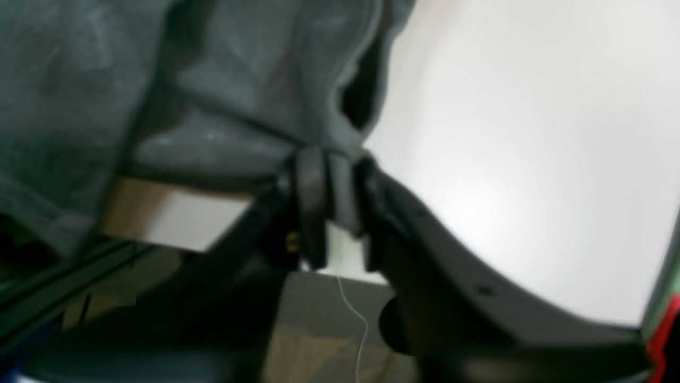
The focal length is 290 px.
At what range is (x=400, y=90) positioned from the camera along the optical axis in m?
0.122

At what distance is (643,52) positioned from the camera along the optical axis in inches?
5.27

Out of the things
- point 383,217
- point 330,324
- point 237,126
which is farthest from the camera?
point 330,324

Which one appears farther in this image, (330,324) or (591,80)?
(330,324)

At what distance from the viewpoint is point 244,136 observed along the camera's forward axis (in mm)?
115

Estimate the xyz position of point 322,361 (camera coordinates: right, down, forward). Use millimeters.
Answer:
(-60, 545, 935)

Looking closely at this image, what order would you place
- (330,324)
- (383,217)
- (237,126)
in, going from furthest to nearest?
(330,324) → (237,126) → (383,217)

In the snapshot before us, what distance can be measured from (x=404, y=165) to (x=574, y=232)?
0.094 metres

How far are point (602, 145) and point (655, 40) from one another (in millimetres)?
55

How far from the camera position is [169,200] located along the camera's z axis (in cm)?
11.9

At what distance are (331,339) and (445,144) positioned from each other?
945 millimetres

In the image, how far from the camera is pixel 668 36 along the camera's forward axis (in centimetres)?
13.4

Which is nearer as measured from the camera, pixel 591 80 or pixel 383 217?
pixel 383 217

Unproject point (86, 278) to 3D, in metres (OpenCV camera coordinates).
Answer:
(-0.297, 0.101, 0.336)

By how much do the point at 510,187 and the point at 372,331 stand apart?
36.63 inches

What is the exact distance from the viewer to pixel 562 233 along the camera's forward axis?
142 mm

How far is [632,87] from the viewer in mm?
136

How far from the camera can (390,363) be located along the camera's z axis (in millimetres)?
965

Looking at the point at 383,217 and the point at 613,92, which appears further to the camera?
the point at 613,92

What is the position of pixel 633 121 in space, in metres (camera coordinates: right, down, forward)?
(0.141, -0.034, 0.138)

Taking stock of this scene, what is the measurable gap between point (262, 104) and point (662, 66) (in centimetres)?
18.8

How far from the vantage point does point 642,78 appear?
136 mm

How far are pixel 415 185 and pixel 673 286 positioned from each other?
156mm
